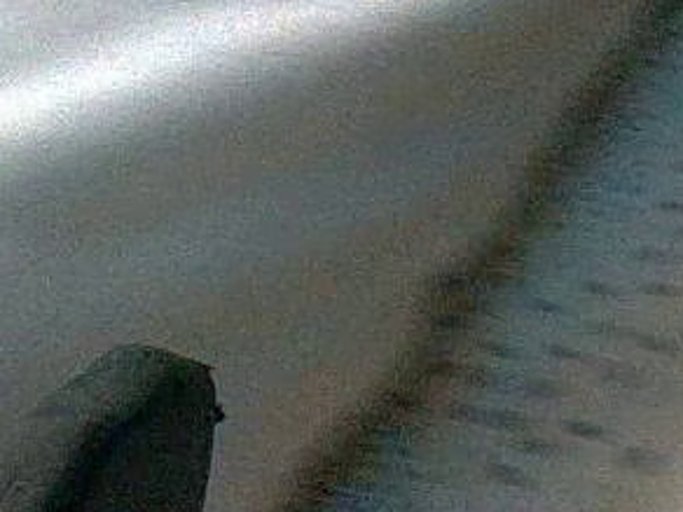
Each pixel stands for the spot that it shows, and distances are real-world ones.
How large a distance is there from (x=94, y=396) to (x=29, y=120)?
0.055 metres

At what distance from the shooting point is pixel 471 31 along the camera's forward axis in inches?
7.35

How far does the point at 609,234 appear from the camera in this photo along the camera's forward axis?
0.945 ft

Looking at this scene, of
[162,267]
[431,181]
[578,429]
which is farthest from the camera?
[578,429]

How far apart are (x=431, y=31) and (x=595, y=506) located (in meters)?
0.121

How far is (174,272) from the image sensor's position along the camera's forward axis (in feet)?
0.443

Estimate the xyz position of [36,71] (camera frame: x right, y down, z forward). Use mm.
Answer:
(-39, -24, 132)

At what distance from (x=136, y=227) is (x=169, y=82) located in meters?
0.022

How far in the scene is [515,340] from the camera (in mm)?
263

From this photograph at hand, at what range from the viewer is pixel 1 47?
5.29 inches

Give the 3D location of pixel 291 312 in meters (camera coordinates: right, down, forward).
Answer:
(-0.008, 0.009, 0.157)

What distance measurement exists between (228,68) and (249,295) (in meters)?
0.034

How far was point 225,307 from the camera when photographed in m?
0.144

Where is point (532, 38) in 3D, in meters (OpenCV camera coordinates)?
(0.041, -0.047, 0.206)

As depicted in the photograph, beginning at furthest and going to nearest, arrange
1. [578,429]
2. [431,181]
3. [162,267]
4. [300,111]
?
[578,429] → [431,181] → [300,111] → [162,267]

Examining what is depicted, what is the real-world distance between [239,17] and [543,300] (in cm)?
15.0

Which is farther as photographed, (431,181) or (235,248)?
(431,181)

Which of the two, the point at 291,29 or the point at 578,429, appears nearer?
the point at 291,29

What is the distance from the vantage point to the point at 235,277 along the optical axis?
0.145m

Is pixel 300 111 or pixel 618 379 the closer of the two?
pixel 300 111

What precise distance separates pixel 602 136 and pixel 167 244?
219 mm

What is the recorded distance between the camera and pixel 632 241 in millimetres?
286

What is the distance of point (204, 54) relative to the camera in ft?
0.471
